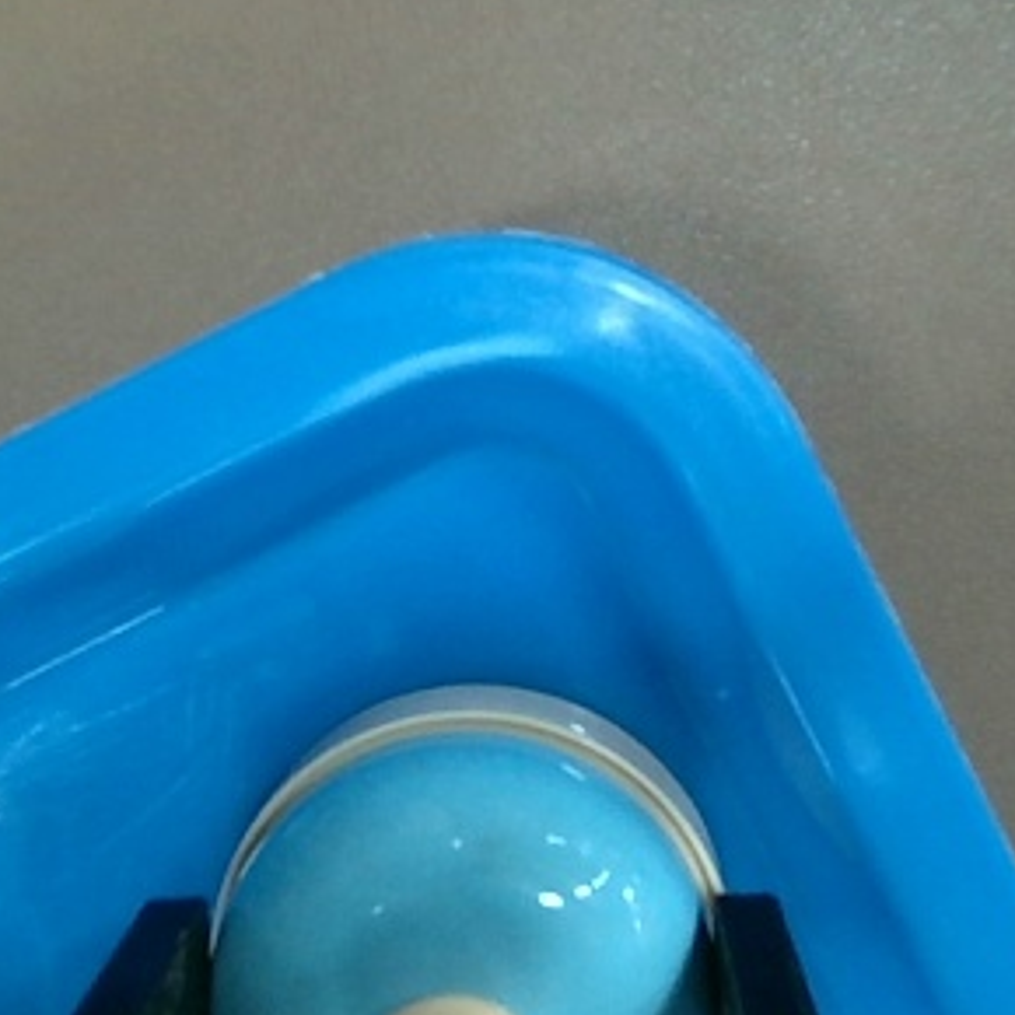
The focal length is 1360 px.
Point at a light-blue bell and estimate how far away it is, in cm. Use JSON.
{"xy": [470, 967], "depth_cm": 12.8}
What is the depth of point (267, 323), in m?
0.140
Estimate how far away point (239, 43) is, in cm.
17.1
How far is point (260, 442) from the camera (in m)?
0.141
